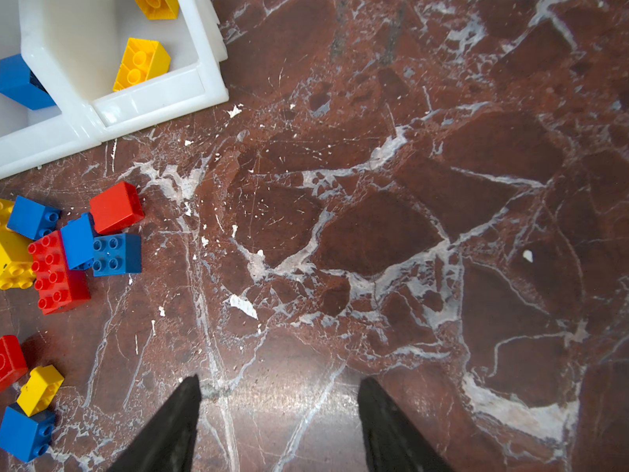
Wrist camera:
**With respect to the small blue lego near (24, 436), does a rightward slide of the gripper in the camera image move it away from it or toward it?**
away from it

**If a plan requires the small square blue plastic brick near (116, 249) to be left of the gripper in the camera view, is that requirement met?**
yes

